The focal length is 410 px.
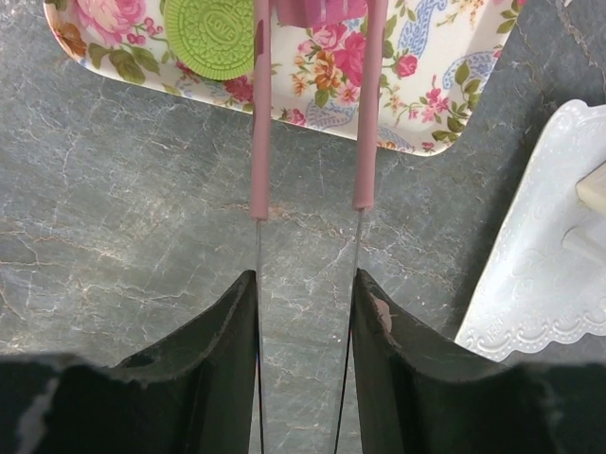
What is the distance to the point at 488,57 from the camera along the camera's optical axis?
0.225 m

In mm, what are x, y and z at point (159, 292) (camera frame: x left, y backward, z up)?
(84, -241, -39)

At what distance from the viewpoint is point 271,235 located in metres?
0.249

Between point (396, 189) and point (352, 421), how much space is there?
243 mm

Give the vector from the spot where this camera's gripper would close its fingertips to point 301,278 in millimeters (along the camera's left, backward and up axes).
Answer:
(2, -126, -15)

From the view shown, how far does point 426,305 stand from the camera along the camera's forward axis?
0.342 m

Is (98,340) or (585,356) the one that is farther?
(585,356)

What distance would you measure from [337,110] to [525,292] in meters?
0.278

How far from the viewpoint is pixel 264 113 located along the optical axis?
13.7 centimetres

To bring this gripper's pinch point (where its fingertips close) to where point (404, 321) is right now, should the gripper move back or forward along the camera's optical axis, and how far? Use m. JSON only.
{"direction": "back", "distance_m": 0.054}

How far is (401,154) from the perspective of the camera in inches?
10.04

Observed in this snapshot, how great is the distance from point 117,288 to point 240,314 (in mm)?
156

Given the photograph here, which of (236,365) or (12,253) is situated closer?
(236,365)

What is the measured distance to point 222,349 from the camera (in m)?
0.081

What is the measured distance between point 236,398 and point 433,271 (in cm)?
25.7

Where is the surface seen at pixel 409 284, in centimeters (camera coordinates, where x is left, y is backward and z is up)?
(-8.4, -31.9, -4.5)

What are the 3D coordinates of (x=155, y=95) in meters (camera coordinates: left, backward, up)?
(0.067, -0.188, 0.060)

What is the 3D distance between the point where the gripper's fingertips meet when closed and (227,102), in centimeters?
9.0

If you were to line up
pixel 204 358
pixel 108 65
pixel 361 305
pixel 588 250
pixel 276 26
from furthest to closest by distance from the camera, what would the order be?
pixel 588 250, pixel 276 26, pixel 108 65, pixel 361 305, pixel 204 358

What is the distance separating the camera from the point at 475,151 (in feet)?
0.906

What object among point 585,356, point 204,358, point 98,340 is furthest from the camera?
point 585,356

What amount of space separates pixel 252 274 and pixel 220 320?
1.66 inches

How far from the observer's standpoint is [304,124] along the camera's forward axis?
0.662ft

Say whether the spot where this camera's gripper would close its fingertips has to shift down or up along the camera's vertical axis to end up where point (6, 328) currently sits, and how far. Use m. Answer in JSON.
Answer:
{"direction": "down", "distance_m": 0.035}

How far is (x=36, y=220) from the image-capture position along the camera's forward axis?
0.643 ft

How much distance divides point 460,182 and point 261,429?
0.256 metres
